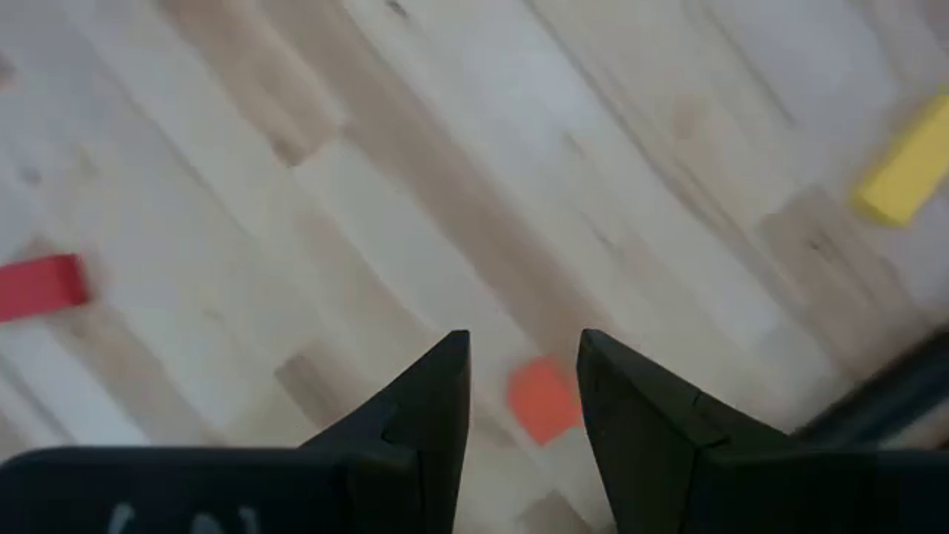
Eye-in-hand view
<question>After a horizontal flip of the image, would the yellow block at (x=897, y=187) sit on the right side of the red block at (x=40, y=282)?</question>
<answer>no</answer>
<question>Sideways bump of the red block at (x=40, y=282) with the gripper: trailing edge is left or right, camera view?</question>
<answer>right</answer>
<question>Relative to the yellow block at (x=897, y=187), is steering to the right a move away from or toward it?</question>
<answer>toward</answer>
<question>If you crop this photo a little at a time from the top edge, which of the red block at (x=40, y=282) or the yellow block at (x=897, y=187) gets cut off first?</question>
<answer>the yellow block</answer>
